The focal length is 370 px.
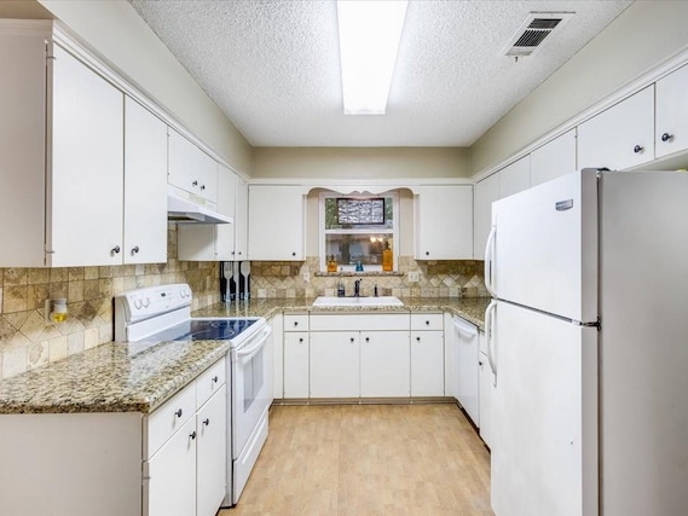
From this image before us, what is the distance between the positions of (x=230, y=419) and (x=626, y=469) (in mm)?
1735

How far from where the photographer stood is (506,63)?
2.09 metres

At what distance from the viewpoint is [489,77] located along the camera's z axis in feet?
7.44

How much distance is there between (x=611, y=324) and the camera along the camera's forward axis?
3.87 ft

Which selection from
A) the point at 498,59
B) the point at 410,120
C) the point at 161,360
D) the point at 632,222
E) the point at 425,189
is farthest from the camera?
the point at 425,189

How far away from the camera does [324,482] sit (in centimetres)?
221

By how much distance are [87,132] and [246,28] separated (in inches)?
35.8

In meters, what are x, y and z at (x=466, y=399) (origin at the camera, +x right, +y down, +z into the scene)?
(0.97, 1.12, 2.95)

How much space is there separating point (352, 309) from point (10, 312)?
2.29 m

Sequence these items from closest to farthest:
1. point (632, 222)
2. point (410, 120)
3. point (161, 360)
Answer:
point (632, 222) < point (161, 360) < point (410, 120)

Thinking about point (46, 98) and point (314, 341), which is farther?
point (314, 341)

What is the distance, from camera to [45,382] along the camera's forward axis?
135 centimetres

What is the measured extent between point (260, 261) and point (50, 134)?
2676 millimetres

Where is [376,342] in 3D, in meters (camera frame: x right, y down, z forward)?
(0.29, 0.75, 3.29)

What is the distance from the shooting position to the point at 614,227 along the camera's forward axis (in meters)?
1.18

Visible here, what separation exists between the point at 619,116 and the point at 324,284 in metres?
2.83

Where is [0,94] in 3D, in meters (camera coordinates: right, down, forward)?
(-1.09, -0.52, 1.21)

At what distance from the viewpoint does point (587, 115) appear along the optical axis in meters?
1.89

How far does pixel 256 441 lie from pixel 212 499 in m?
0.66

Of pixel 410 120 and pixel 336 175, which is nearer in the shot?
pixel 410 120

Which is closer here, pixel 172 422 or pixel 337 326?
pixel 172 422

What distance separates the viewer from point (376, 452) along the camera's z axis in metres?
2.53

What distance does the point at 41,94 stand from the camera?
1212mm
